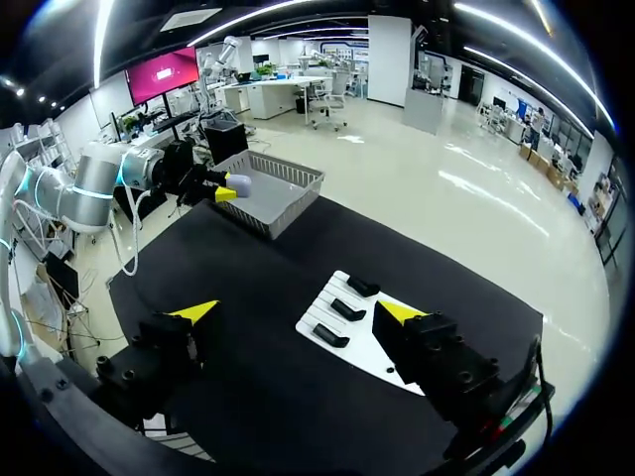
In terms of distance to the camera, between point x=190, y=83 and the pale bluish-white earbud case at x=238, y=182 the larger belongs to point x=190, y=83.
In this image, point x=445, y=85 is behind point x=416, y=304 by roughly 3.82 meters.
From the lens, point x=395, y=139 is about 2.74 meters away.
Relative to the camera, point x=376, y=246 sits at a depth of 0.49 meters.
Seen from the camera, point x=155, y=215 lies at a depth of 1.87 meters.
Measured from the camera, point x=297, y=145 is 2.62 meters away.
